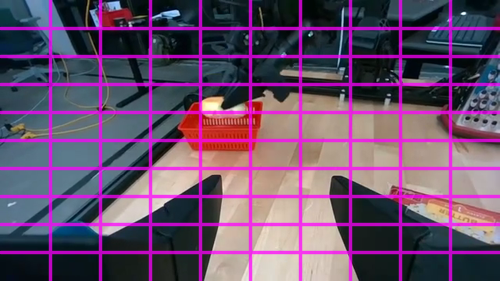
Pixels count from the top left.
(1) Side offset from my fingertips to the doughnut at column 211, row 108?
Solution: 8.7 centimeters to the left
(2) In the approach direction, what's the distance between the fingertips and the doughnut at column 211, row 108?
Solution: 36.1 centimeters
